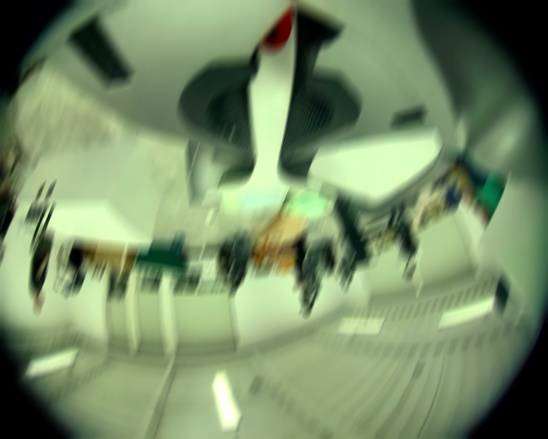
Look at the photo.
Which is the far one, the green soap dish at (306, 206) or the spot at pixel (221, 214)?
spot at pixel (221, 214)
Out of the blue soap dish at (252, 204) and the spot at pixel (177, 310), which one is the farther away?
spot at pixel (177, 310)
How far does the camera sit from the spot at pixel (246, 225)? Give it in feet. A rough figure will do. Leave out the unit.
7
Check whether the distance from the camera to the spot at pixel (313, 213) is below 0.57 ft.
No.
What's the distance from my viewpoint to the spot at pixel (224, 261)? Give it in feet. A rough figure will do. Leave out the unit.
8
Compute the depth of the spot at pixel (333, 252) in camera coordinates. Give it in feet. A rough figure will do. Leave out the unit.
14
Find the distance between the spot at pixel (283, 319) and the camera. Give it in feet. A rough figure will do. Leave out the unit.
10
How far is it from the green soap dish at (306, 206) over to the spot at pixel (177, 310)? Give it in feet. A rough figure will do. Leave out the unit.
12
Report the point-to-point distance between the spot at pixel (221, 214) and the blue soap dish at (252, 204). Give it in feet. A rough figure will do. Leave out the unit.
5
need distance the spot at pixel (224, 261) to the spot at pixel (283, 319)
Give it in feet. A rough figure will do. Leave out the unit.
8
